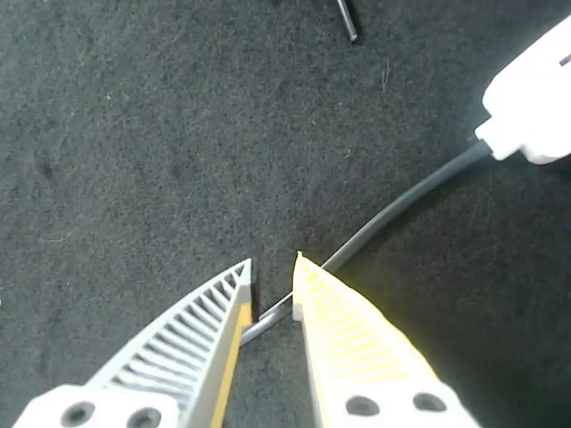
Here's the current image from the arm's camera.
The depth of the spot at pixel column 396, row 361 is 8.0 cm.
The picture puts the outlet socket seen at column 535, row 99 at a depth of 10.3 cm.
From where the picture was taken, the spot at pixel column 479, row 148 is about 12.0 cm away.
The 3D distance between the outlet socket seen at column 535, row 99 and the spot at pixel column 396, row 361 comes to 7.5 cm.
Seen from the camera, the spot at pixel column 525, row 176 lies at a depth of 12.1 cm.
